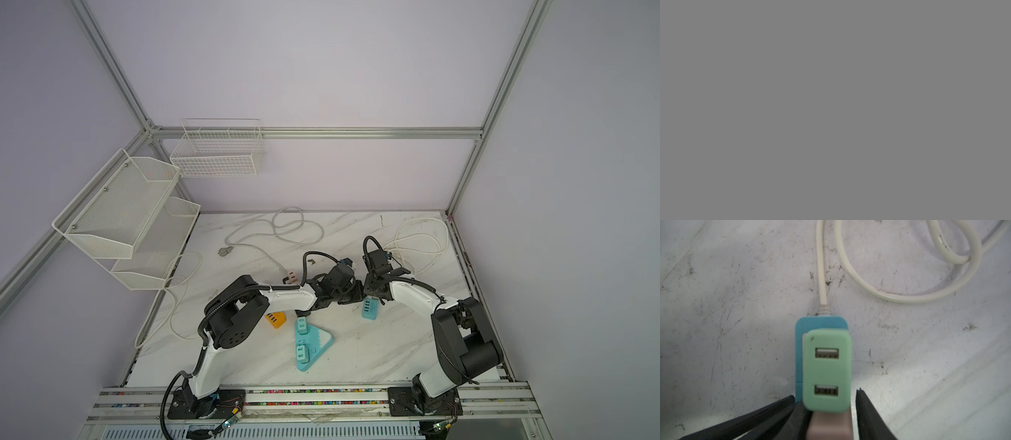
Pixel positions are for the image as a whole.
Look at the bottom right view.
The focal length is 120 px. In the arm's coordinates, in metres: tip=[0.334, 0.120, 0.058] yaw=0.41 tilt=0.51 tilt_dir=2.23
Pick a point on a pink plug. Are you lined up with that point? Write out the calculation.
Pink plug: at (829, 427)
Spot straight below the gripper: (831, 397)
Gap right in the picture ~ 0.003 m
Gap up in the picture ~ 0.000 m
Picture right, in the arm's axes = (cos(yaw), sin(yaw)) = (cos(0.41), sin(0.41)) = (0.917, 0.399)
Picture up, in the arm's axes = (-sin(yaw), cos(yaw)) = (-0.399, 0.917)
Move = gap right * picture right + gap up * picture up = 0.003 * (0.917, 0.399) + 0.000 * (-0.399, 0.917) = (0.003, 0.001) m
New position = tip + move = (0.334, 0.120) + (0.003, 0.001) = (0.337, 0.121) m
Distance to move = sqrt(0.003**2 + 0.001**2) = 0.003 m
Lined up (within 0.02 m)? 0.003 < 0.02, so yes
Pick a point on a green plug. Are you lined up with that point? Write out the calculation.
Green plug: at (826, 370)
Spot straight below the gripper: (831, 397)
Gap right in the picture ~ 0.003 m
Gap up in the picture ~ 0.028 m
Picture right, in the arm's axes = (cos(yaw), sin(yaw)) = (cos(0.41), sin(0.41)) = (0.917, 0.399)
Picture up, in the arm's axes = (-sin(yaw), cos(yaw)) = (-0.399, 0.917)
Move = gap right * picture right + gap up * picture up = 0.003 * (0.917, 0.399) + 0.028 * (-0.399, 0.917) = (-0.008, 0.027) m
New position = tip + move = (0.334, 0.120) + (-0.008, 0.027) = (0.326, 0.147) m
Distance to move = sqrt((-0.008)**2 + 0.027**2) = 0.028 m
Lined up (within 0.02 m)? 0.028 >= 0.02, so no
